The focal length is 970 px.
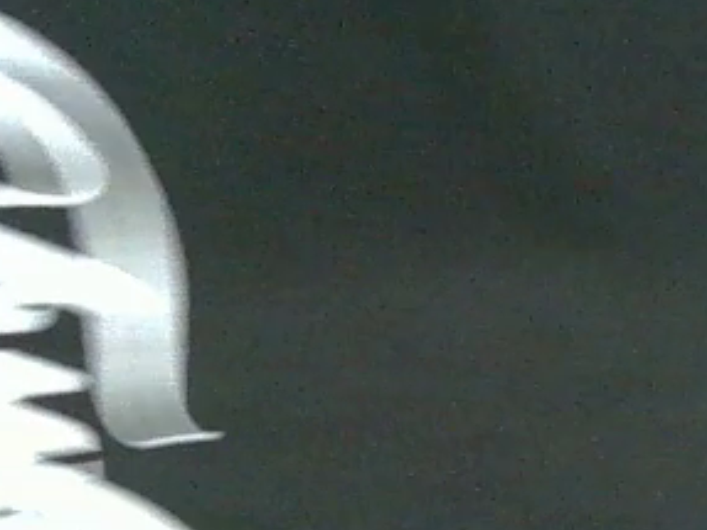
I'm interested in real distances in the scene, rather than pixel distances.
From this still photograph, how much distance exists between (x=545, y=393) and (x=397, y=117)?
0.190ft

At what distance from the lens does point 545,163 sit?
0.590 ft

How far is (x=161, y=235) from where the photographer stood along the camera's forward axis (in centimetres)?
16.5

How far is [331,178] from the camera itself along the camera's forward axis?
171 millimetres

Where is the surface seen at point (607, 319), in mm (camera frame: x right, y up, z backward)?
(49, -10, -182)

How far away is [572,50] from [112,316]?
9.6 centimetres

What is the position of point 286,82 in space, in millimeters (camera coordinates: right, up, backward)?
(-11, 31, -170)

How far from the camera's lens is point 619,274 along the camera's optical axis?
18.3cm

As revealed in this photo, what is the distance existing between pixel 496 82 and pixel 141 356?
0.262 ft

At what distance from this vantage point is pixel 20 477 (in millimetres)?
160

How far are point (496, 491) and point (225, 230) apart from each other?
0.227 feet

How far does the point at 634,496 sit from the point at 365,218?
0.249ft

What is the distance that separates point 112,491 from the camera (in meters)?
0.163

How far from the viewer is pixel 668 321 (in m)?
0.185

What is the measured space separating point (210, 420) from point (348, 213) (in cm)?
4.3

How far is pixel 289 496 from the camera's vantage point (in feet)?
0.554

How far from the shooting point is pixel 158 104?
0.165 metres

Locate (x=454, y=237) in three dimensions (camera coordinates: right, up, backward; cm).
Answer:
(1.9, 0.5, -17.6)
